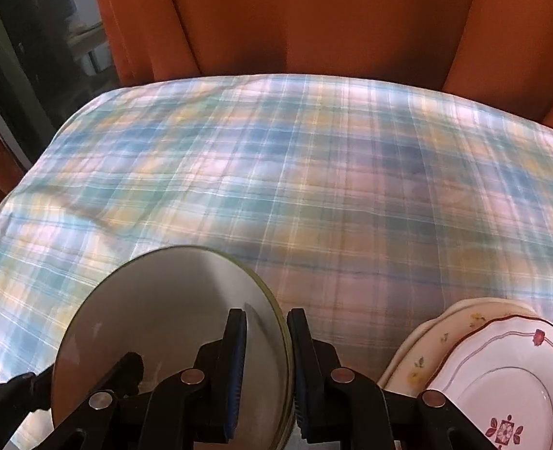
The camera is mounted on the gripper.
### How far does the plate at (x=155, y=313) lie from the point of view of this shot in m? Just the number.
0.132

### How much extra distance from the camera does the point at (x=328, y=59) have compared with the point at (x=206, y=171) in m? Just the number.
0.110

### How far back from the lens is the point at (x=148, y=84) in m? Just the number.
0.482

